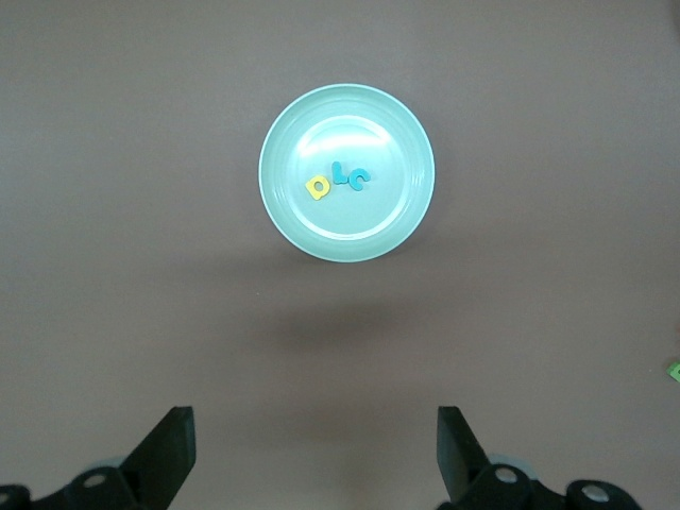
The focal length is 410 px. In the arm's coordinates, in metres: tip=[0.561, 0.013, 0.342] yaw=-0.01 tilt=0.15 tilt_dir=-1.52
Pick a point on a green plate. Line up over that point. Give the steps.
Green plate: at (345, 231)
Spot straight below the gripper: (331, 247)
Gap right in the image: about 0.017 m
Gap up in the image: about 0.016 m
Image right, in the arm's axes = (cos(yaw), sin(yaw)) = (cos(-0.01), sin(-0.01)) = (1.000, -0.010)
Image up, in the arm's axes = (-sin(yaw), cos(yaw)) = (0.010, 1.000)
Move = gap right * image right + gap up * image up = 0.017 * (1.000, -0.010) + 0.016 * (0.010, 1.000) = (0.017, 0.016) m
Target = tip + move = (0.561, 0.013) + (0.017, 0.016) = (0.578, 0.029) m
Length of the move = sqrt(0.017^2 + 0.016^2) = 0.023 m
Lined up to begin with (within 0.02 m)? 0.023 >= 0.02, so no
